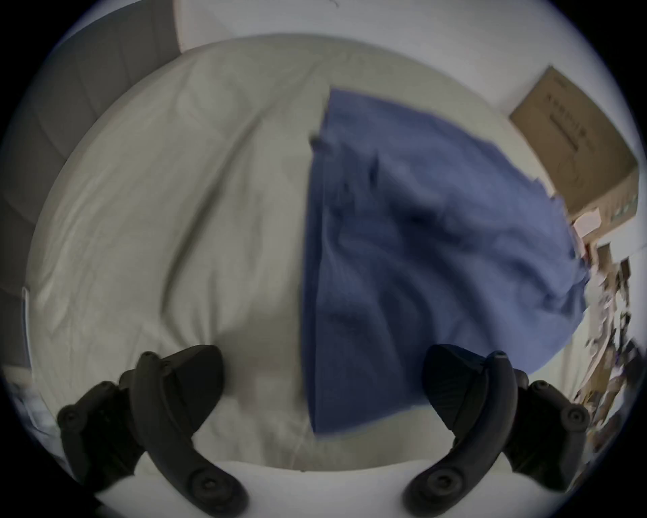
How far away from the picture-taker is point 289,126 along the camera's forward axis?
124mm

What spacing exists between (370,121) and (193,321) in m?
0.184

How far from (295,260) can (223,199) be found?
57 millimetres

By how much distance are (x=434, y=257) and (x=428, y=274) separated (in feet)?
0.035

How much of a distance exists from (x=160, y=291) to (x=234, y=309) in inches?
1.80

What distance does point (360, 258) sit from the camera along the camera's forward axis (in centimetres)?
9.2

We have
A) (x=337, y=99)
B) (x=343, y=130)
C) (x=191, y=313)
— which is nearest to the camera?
(x=191, y=313)

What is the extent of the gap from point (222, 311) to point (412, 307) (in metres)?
0.092

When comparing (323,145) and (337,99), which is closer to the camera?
(323,145)

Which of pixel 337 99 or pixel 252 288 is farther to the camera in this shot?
pixel 337 99

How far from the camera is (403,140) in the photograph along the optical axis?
0.401 ft

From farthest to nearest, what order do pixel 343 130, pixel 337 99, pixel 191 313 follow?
1. pixel 337 99
2. pixel 343 130
3. pixel 191 313

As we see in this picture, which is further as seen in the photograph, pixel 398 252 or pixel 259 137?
pixel 259 137

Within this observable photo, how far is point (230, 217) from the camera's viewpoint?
9.5 cm

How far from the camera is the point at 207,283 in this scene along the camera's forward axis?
3.23 inches

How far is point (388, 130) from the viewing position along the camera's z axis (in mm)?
125

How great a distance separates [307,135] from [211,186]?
76mm

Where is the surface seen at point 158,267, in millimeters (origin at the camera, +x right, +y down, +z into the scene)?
(-91, 4, 80)

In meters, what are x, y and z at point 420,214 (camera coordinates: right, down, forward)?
(0.057, -0.027, 0.102)

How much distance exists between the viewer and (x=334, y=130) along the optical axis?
12.3 cm

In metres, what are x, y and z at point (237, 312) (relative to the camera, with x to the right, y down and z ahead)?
(-0.040, 0.024, 0.080)

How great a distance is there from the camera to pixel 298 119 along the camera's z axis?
0.420 ft

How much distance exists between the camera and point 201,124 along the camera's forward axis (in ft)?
0.386
